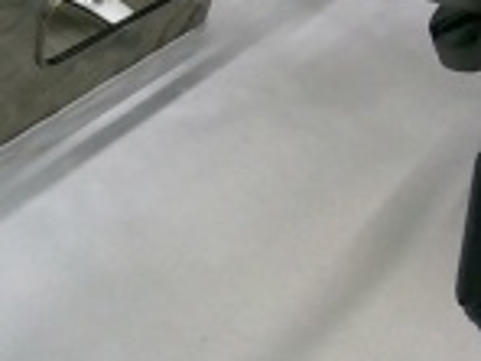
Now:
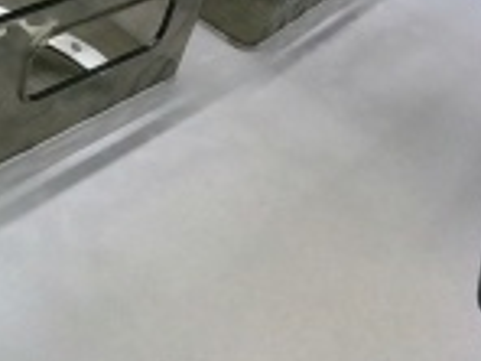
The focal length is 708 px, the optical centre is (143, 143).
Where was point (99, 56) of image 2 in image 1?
[123, 8]
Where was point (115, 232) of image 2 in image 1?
[148, 198]
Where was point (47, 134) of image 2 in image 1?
[71, 97]
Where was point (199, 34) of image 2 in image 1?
out of view
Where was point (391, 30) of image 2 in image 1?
out of view
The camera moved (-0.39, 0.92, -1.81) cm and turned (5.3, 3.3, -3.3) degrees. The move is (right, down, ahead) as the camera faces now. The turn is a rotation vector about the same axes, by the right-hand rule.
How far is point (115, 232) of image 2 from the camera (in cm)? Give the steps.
Match in image 1: (148, 198)
Lens distortion: small
Without the rotation = (148, 198) rotated by (-5.3, -3.3, 3.3) degrees = (102, 264)
Shift in y = 264 - 232 = 32 px
Pixels from centre = 264 - 143 = 121 px
Depth = (focal length * move down - pixels from centre * move ahead) / shift = (708 * 0.92 - 121 * (-1.81)) / 32 = (651.36 - (-219.01)) / 32 = 870.37 / 32 = 27.2 cm
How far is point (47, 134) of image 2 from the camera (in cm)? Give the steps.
Match in image 1: (71, 97)
Lens distortion: small
Without the rotation = (71, 97) rotated by (-5.3, -3.3, 3.3) degrees = (31, 157)
Shift in y = 157 - 134 = 23 px
Pixels from centre = 157 - 143 = 14 px
Depth = (focal length * move down - pixels from centre * move ahead) / shift = (708 * 0.92 - 14 * (-1.81)) / 23 = (651.36 - (-25.34)) / 23 = 676.7 / 23 = 29.4 cm
